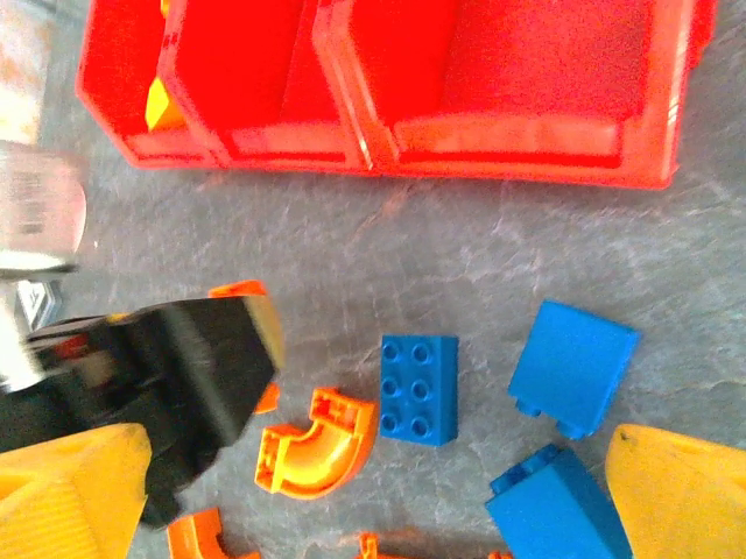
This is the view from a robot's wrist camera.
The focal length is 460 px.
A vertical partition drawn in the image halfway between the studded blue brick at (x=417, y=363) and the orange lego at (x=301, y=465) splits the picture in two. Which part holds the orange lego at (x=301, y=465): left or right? left
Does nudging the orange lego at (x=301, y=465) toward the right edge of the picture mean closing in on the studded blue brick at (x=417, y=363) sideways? yes
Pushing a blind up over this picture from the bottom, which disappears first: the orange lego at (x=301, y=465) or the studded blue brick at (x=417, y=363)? the orange lego
